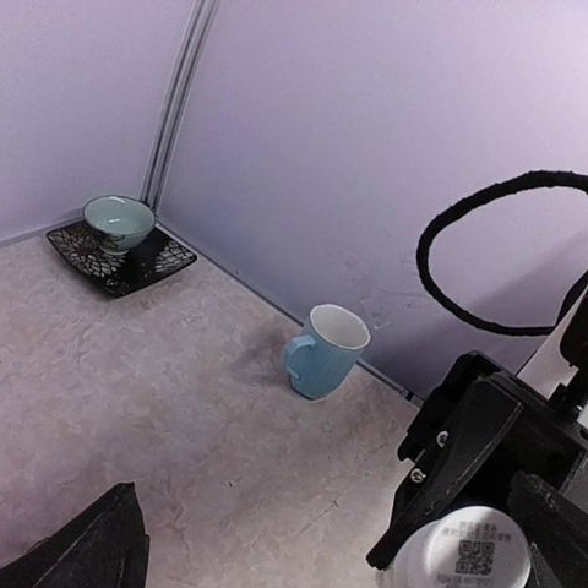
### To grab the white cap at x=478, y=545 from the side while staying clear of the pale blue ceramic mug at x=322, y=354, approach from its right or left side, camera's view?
Right

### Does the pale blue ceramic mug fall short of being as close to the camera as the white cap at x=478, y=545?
Yes

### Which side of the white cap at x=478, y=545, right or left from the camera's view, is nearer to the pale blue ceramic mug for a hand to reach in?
Left

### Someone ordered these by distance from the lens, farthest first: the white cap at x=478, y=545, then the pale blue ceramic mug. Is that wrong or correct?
Wrong

